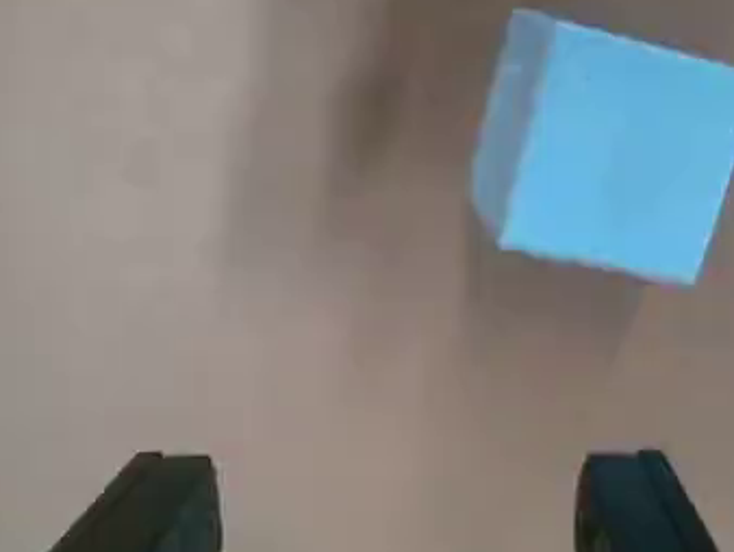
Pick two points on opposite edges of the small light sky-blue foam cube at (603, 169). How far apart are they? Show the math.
True size ≈ 6.1 cm
Edge pixels: (578, 263), (639, 39)
Size in the image = √((639 − 578)² + (263 − 39)²) = 232 px
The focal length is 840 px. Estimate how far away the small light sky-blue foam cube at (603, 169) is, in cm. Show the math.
Depth = focal length × true size ÷ size in the image = 840 × 6.1 ÷ 232 = 22.1 cm
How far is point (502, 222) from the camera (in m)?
0.225
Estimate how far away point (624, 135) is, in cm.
22.0
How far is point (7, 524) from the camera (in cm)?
28.9
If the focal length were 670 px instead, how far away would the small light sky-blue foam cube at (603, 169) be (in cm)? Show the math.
Depth = focal length × true size ÷ size in the image = 670 × 6.1 ÷ 232 = 17.6 cm
